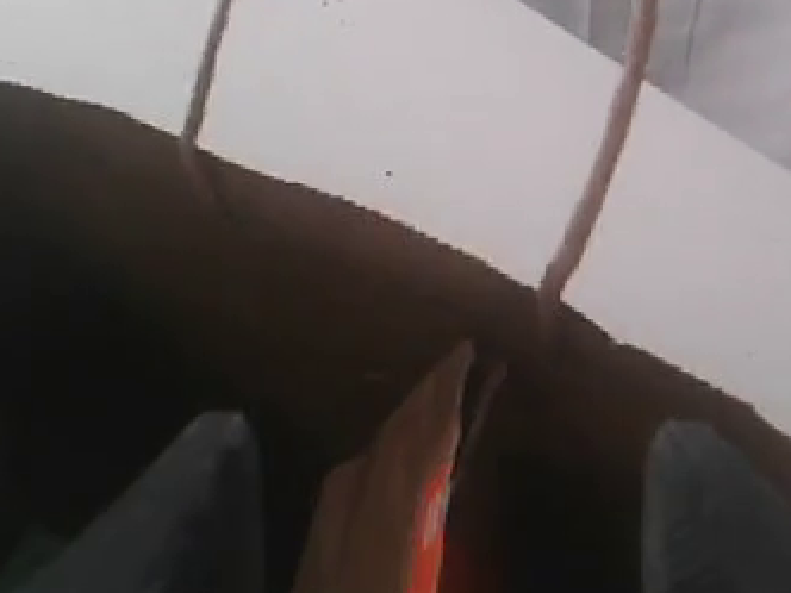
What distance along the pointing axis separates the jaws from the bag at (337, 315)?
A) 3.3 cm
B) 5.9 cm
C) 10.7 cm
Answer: C) 10.7 cm
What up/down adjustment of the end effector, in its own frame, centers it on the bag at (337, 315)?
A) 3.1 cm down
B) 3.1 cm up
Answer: A) 3.1 cm down
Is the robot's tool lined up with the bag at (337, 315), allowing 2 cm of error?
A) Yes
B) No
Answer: B) No
